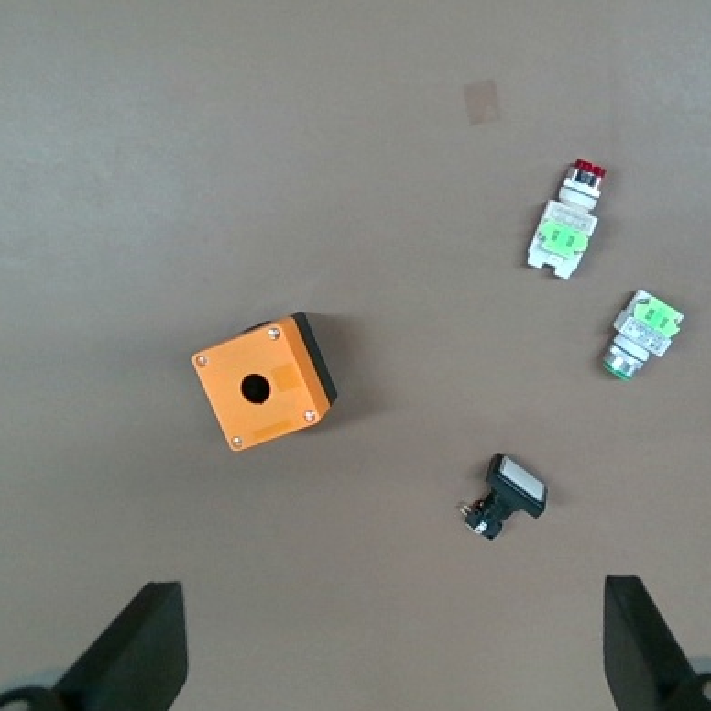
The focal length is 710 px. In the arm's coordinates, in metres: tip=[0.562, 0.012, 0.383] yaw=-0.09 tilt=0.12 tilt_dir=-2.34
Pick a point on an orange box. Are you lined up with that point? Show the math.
Orange box: at (264, 378)
Going straight down, the gripper lands at: (468, 315)
Error right in the image ~ -0.143 m
Error up in the image ~ -0.033 m
Image right, in the arm's axes = (cos(yaw), sin(yaw)) = (cos(-0.09), sin(-0.09)) = (0.996, -0.090)
Image up, in the arm's axes = (-sin(yaw), cos(yaw)) = (0.090, 0.996)
Move = error right * image right + error up * image up = -0.143 * (0.996, -0.090) + (-0.033) * (0.090, 0.996) = (-0.145, -0.020) m
Target = tip + move = (0.562, 0.012) + (-0.145, -0.020) = (0.417, -0.008) m
Length of the move = sqrt((-0.145)**2 + (-0.020)**2) = 0.146 m
Lined up (within 0.02 m)? 0.146 >= 0.02, so no
